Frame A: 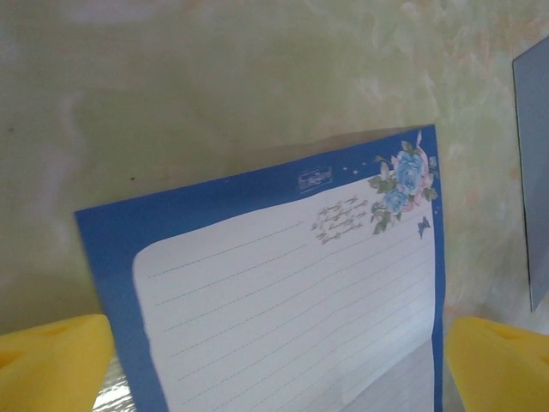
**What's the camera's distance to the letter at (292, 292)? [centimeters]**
~13.6 cm

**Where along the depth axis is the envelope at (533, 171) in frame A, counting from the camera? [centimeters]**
~25.9 cm

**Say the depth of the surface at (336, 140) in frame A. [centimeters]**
~13.9 cm

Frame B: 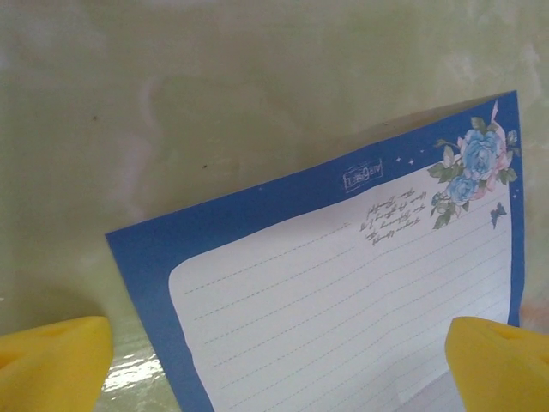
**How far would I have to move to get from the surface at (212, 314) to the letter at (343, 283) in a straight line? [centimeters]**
~5.0 cm

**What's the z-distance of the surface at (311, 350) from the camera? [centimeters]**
~12.6 cm

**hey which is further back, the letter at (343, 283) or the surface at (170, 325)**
The letter at (343, 283)

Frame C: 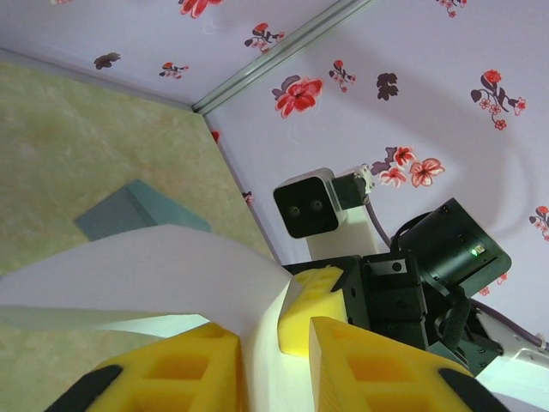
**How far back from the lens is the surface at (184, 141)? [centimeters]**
~66.6 cm

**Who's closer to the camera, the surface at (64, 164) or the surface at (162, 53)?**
The surface at (64, 164)

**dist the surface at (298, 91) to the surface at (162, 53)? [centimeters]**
~31.4 cm

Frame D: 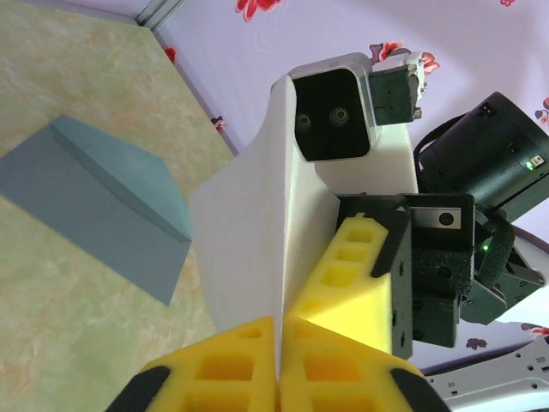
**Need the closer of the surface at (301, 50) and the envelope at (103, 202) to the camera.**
The envelope at (103, 202)

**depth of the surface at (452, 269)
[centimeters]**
~14.6 cm

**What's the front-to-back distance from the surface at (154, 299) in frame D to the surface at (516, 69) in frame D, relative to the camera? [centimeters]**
~19.0 cm

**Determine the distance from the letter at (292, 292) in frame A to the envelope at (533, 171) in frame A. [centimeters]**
~23.8 cm

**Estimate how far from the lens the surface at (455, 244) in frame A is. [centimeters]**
~20.5 cm

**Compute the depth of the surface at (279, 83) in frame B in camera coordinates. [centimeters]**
~9.9 cm

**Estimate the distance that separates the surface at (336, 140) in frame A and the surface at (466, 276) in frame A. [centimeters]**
~14.9 cm

